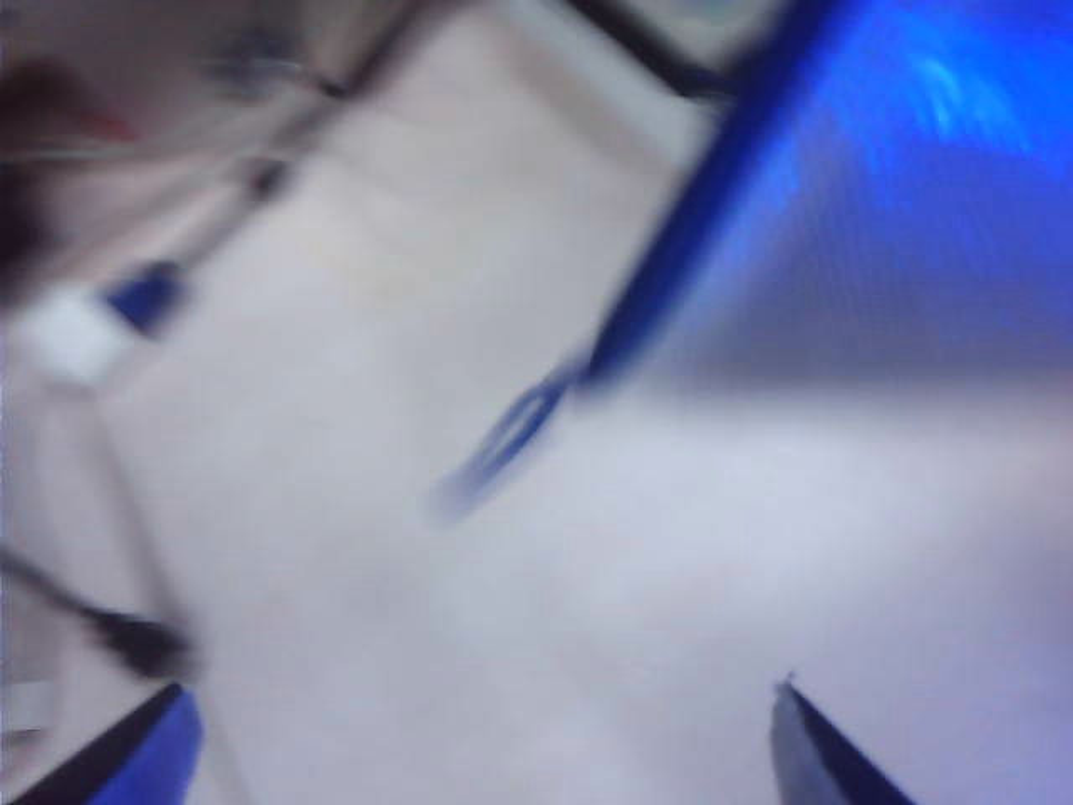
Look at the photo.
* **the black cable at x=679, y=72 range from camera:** 34.4 centimetres
